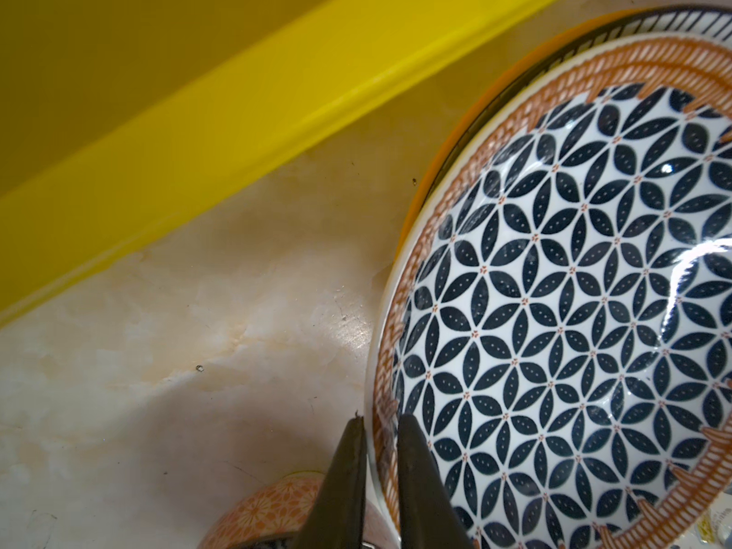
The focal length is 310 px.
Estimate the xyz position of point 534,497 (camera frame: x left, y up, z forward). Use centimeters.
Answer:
(-8.3, -10.3, 15.1)

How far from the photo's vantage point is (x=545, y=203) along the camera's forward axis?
124 mm

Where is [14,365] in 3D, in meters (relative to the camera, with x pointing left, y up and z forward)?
(0.163, -0.039, 0.153)

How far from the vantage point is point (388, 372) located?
3.80 inches

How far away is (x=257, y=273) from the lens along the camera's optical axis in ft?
0.496

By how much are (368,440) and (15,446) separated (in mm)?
194

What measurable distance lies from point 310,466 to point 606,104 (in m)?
0.221

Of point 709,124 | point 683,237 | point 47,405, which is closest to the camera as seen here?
point 709,124

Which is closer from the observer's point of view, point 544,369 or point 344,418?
point 544,369

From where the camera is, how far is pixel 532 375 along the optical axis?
14.8 centimetres

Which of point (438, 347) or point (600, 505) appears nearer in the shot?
point (438, 347)

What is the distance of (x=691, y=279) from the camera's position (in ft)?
0.479

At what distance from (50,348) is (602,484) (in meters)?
0.276

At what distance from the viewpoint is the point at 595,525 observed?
0.150 metres

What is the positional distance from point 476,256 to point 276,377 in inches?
4.72

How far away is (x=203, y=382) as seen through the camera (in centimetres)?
16.6

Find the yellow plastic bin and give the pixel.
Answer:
(174, 142)

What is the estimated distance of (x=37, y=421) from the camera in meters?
0.163
